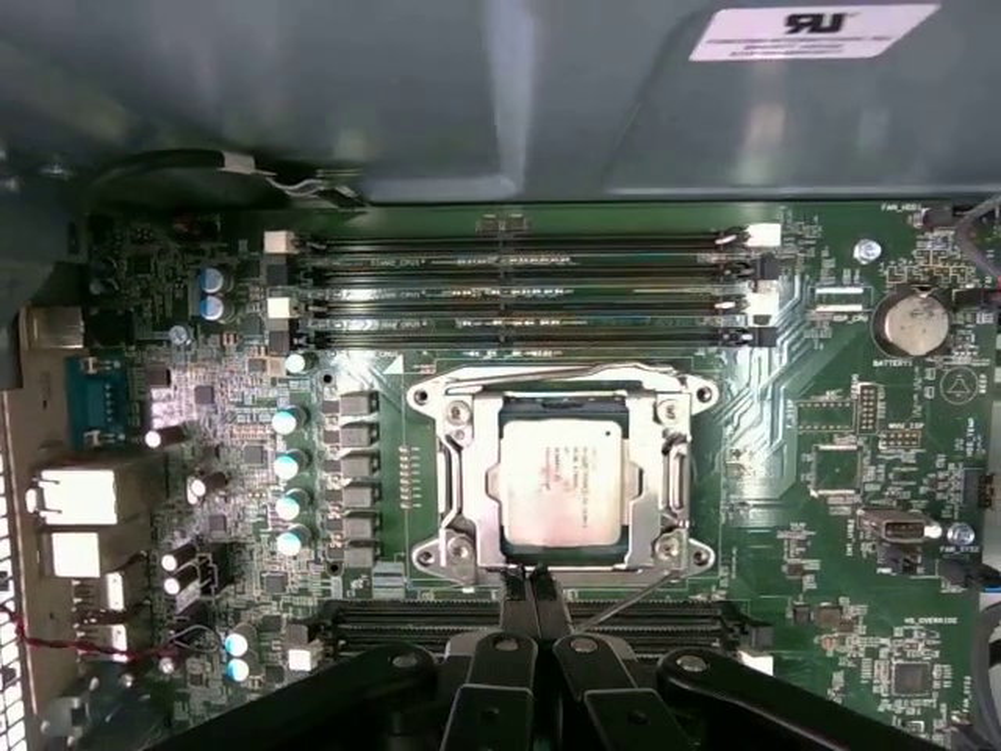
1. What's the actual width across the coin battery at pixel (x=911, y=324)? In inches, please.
about 0.9 inches
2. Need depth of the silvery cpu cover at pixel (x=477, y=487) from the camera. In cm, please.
about 20.4 centimetres
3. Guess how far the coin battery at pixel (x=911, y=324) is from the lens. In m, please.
about 0.196 metres
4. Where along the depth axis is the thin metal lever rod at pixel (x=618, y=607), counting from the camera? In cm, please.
about 20.4 centimetres
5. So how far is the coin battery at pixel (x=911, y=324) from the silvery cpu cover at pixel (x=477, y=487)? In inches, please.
about 5.8 inches
